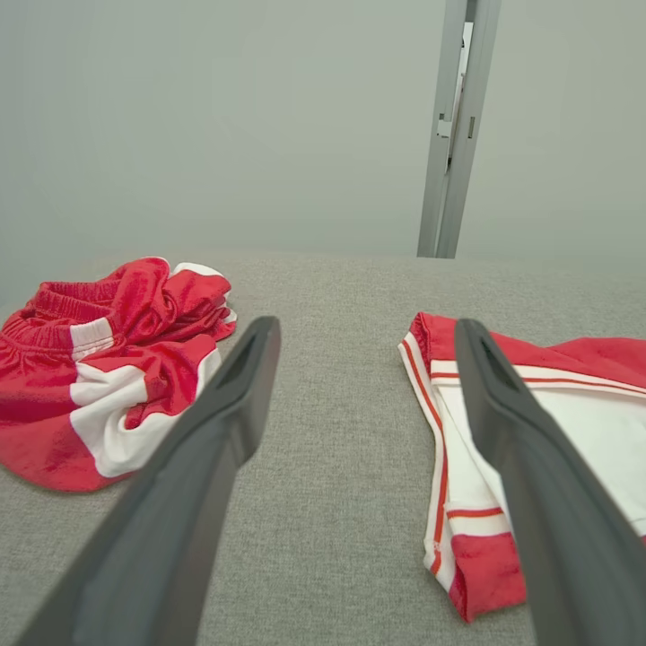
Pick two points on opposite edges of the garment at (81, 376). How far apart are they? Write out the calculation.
True size ≈ 17.7 cm
Edge pixels: (9, 469), (169, 265)
Apparent size = sqrt((169 - 9)^2 + (469 - 265)^2) = 259 px
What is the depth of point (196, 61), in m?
0.690
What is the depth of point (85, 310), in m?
0.309
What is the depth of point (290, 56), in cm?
68.8
